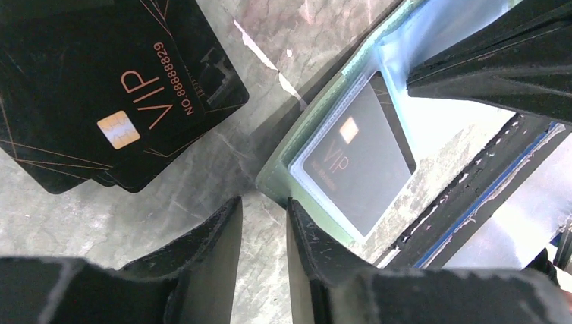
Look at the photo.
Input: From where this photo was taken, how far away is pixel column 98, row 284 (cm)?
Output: 3.5 cm
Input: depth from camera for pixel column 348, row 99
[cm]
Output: 14.6 cm
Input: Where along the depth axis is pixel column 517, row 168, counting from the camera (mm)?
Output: 314 mm
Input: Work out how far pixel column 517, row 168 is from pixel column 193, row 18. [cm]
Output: 33.4 cm
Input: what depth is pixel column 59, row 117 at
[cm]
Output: 8.8 cm
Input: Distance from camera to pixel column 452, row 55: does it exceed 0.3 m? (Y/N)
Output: N
